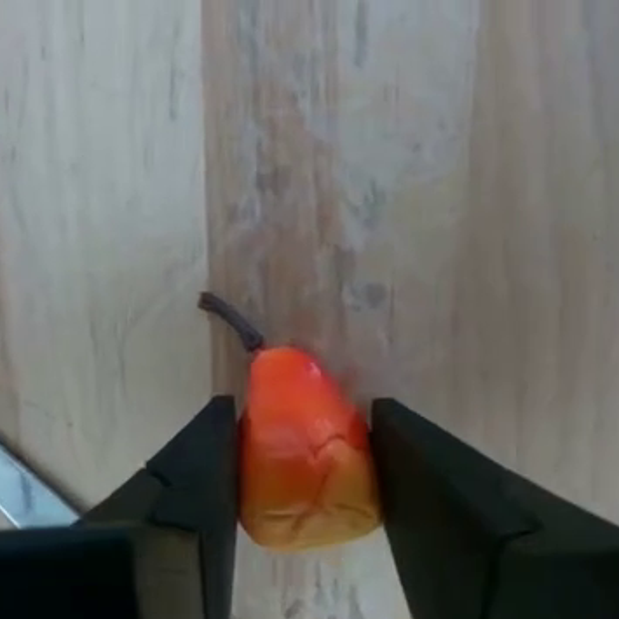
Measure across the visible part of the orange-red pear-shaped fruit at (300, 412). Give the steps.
Physical size ~ 1.9 cm
Endpoints: (239, 424), (351, 403)
Size in pixels = sqrt((351 - 239)**2 + (424 - 403)**2) = 114 px
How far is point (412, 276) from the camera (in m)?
0.10
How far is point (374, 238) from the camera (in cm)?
9.9
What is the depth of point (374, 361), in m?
0.10
